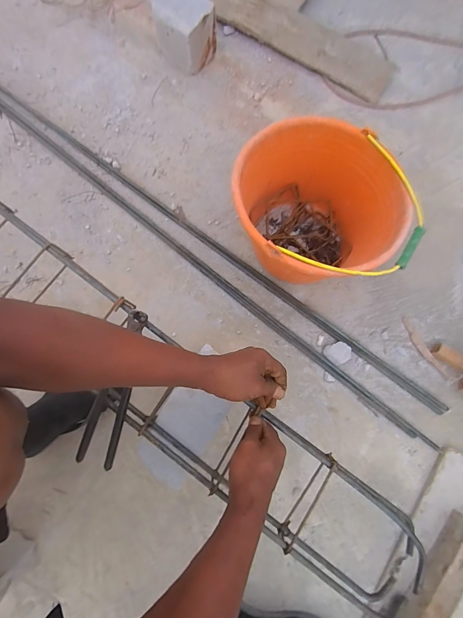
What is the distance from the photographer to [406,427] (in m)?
0.655

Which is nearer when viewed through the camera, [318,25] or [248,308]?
[248,308]

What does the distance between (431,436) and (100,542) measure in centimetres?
72.2

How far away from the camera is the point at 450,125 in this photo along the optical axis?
0.813 meters

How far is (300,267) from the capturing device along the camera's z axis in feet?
1.665

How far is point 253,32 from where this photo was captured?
2.733 feet

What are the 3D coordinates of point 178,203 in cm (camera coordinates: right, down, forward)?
(-13.5, -26.7, 77.3)

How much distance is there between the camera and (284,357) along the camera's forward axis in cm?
69.5

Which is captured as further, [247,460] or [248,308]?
[248,308]

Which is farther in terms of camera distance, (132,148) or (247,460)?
(132,148)

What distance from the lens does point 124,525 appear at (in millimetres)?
634

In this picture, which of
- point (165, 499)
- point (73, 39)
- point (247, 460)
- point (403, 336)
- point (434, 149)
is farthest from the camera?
point (73, 39)

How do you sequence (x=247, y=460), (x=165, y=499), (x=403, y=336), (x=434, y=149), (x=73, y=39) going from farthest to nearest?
(x=73, y=39), (x=434, y=149), (x=403, y=336), (x=165, y=499), (x=247, y=460)

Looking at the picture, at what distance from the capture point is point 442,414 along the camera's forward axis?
0.666 m

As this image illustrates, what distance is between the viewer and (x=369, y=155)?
0.550 m

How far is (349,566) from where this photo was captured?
60.5 cm

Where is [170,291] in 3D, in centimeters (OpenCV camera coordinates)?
(-14.4, -4.1, 72.5)

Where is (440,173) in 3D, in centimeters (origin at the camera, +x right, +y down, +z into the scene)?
(52.7, -34.1, 77.0)

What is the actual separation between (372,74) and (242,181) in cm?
59.0

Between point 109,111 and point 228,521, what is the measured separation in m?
0.991

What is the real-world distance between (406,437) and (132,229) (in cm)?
78.3

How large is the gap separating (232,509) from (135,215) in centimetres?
67.0

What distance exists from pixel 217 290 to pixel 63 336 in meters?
0.454
